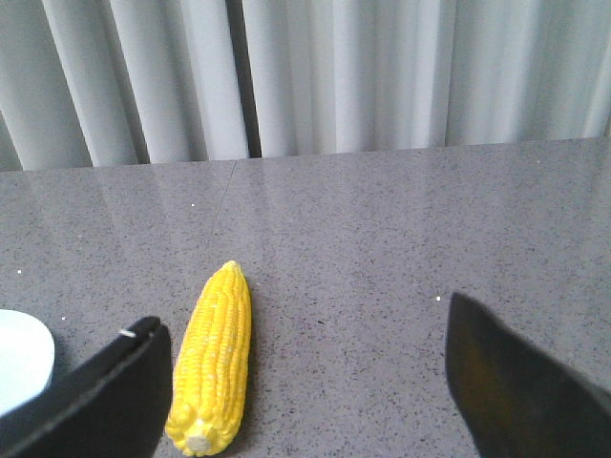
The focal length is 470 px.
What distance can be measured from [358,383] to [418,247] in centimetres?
18.1

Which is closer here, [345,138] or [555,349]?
[555,349]

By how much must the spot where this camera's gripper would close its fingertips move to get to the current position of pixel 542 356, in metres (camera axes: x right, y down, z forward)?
(0.041, -0.006, -0.029)

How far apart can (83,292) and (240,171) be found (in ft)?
0.911

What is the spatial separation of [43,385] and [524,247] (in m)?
0.433

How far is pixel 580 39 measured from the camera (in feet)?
2.077

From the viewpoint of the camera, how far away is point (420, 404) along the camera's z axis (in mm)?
325

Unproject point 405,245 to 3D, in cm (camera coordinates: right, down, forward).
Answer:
(10.6, 2.9, 48.4)

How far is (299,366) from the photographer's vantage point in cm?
35.9

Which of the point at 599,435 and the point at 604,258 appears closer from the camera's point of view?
the point at 599,435

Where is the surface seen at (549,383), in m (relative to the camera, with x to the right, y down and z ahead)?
(0.041, 0.027, 0.079)

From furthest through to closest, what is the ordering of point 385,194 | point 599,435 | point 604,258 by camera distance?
point 385,194 > point 604,258 > point 599,435

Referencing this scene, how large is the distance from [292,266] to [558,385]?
0.394m

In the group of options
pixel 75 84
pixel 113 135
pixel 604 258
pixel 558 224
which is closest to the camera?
pixel 604 258

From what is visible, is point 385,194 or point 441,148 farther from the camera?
point 441,148

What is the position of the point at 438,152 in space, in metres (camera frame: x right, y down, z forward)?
(0.195, -0.094, 0.675)

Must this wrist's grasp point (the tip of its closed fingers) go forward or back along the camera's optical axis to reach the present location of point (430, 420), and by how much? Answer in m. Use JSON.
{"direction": "forward", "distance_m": 0.197}

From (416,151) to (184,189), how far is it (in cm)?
33.3

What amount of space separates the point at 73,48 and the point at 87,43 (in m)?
0.019

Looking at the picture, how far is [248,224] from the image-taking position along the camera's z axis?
1.773ft

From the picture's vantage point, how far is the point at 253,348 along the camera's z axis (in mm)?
379

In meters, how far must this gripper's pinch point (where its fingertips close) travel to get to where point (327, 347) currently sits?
0.268

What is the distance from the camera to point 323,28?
62.6cm

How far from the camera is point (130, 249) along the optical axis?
1.686 ft

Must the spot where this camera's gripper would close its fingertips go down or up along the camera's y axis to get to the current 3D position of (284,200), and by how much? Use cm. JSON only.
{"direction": "up", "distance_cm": 5.3}

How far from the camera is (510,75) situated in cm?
65.4

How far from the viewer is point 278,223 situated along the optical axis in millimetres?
538
